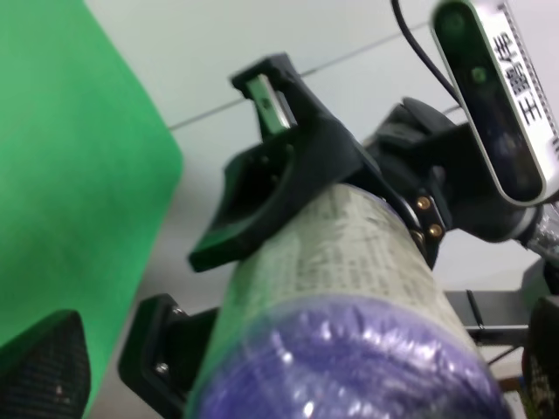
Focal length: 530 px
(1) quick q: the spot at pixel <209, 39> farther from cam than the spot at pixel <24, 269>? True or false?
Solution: True
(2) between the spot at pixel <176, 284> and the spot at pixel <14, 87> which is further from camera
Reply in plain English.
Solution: I think the spot at pixel <176, 284>.
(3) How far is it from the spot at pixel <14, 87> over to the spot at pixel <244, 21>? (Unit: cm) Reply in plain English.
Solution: ~30.6 centimetres
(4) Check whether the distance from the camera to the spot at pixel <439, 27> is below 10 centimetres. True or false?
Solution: False
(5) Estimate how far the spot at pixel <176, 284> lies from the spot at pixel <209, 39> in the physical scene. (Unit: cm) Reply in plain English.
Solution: Somewhere around 40.3 centimetres.
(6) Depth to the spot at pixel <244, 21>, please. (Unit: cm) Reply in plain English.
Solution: Its depth is about 66.0 centimetres.
